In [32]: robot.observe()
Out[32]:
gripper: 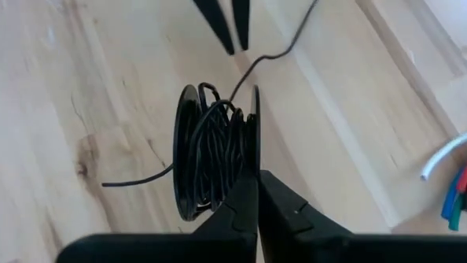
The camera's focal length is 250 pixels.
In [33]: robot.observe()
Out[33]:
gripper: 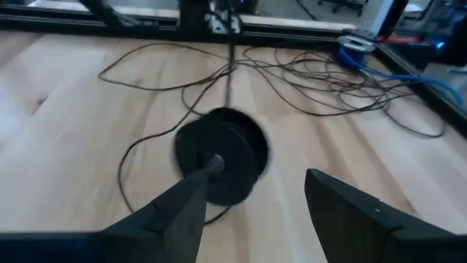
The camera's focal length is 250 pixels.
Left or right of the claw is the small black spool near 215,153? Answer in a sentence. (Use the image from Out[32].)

For the small black spool near 215,153, it's left.

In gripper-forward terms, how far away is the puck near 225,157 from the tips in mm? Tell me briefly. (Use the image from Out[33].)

Roughly 57 mm.

